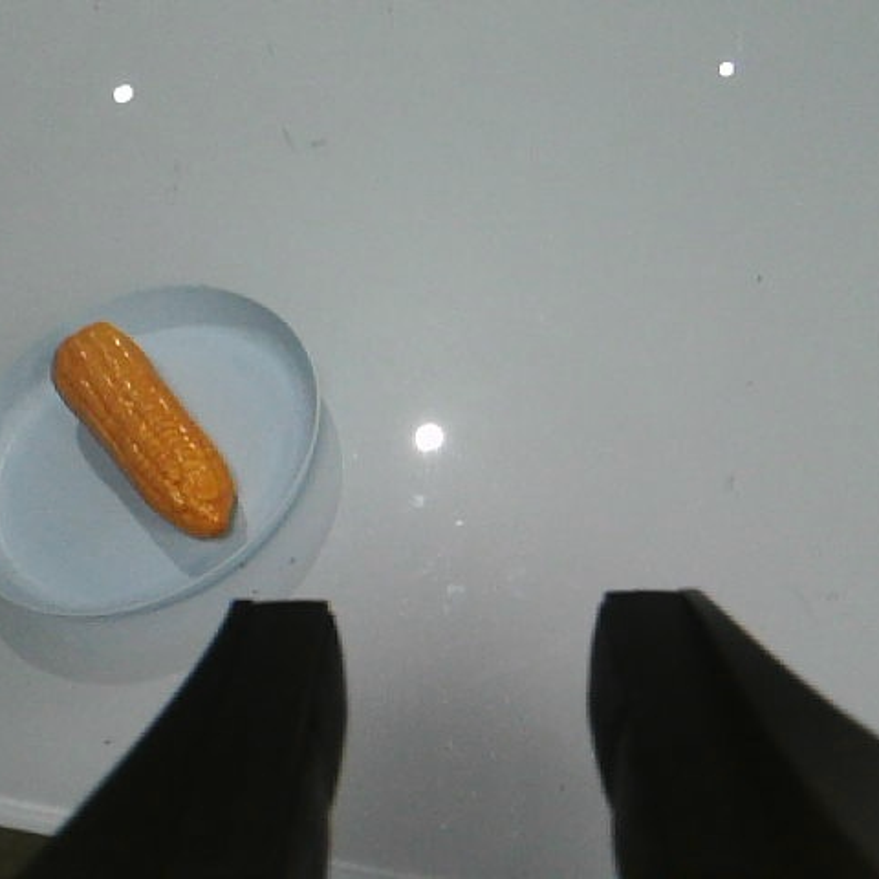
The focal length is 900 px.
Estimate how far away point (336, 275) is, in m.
0.504
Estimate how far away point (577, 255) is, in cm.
48.6
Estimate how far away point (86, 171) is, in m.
0.584
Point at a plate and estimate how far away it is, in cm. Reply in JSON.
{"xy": [55, 531], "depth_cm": 43.4}
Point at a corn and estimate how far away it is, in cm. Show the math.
Location: (105, 376)
Edges: (115, 459), (182, 405)
Size in the image = sqrt((182 - 115)^2 + (459 - 405)^2) = 86 px
Actual size: about 3.8 cm
Depth = focal length * actual size / size in the image = 900 * 3.8 / 86 = 39.8 cm
